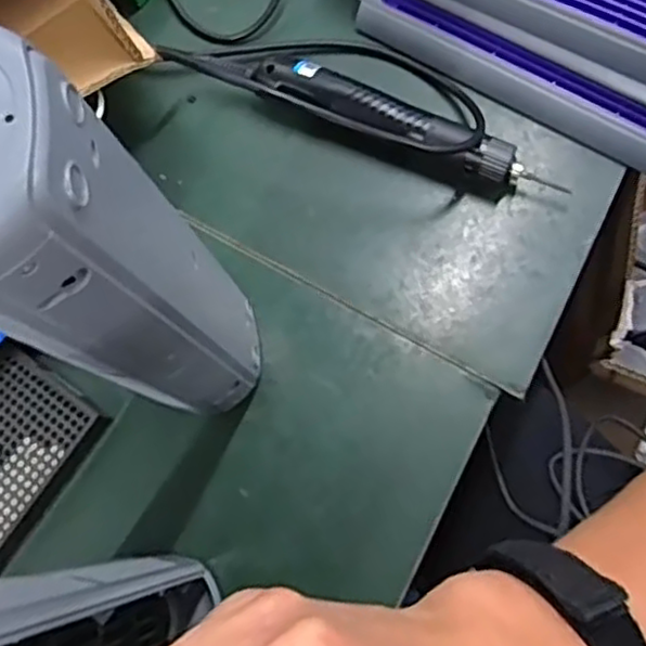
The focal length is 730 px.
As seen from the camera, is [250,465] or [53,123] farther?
[250,465]

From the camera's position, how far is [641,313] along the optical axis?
0.900 metres

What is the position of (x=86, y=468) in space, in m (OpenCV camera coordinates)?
(-0.148, 0.086, 0.505)

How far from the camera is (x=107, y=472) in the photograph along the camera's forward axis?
504mm

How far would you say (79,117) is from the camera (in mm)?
233

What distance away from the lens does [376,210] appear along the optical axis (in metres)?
0.516

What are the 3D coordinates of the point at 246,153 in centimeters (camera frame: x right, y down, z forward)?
(-5.8, -13.0, 54.7)

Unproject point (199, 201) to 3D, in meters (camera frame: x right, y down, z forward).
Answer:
(-0.090, -0.092, 0.539)

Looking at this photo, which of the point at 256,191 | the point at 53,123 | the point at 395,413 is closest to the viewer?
the point at 53,123

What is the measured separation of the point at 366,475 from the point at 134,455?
5.87 inches

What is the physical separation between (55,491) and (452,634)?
335 millimetres

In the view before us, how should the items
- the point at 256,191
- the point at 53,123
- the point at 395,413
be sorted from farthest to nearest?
the point at 256,191
the point at 395,413
the point at 53,123

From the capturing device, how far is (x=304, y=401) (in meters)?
0.494

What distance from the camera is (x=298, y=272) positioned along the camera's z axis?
51.5 cm

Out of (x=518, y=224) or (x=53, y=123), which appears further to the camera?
(x=518, y=224)

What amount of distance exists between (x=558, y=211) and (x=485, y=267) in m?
0.068

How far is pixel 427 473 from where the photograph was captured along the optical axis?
477 mm

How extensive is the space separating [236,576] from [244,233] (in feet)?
0.705

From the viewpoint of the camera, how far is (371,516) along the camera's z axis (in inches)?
18.79

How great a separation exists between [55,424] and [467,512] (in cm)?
30.6

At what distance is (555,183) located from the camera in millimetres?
511

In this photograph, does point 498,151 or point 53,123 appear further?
point 498,151

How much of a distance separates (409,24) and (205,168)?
0.191 metres
